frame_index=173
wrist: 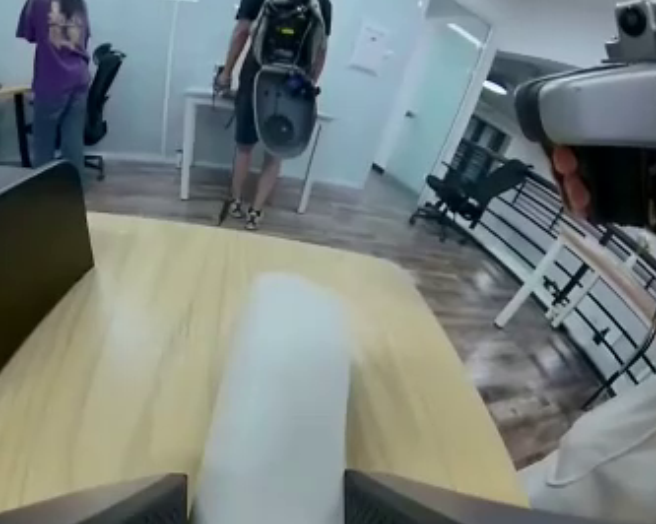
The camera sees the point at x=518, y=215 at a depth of 3.31 m.
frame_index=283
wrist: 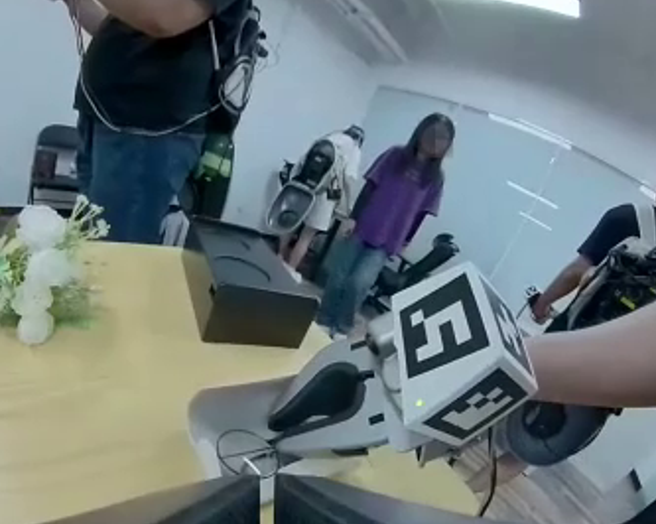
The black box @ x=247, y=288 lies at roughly 0.33 m from the camera.
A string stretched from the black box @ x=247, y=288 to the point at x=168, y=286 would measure 0.16 m.
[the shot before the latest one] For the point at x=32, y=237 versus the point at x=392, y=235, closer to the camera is the point at x=32, y=237.
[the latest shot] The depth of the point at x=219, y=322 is 0.33 m.
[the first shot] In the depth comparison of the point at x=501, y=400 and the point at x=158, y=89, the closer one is the point at x=501, y=400.
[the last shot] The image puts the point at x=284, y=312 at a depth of 0.37 m.
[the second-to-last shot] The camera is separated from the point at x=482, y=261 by 3.14 m.
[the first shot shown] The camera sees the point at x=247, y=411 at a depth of 0.10 m.
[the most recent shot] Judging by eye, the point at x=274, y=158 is 3.87 m from the camera.
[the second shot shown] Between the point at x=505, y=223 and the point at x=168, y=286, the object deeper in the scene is the point at x=505, y=223.
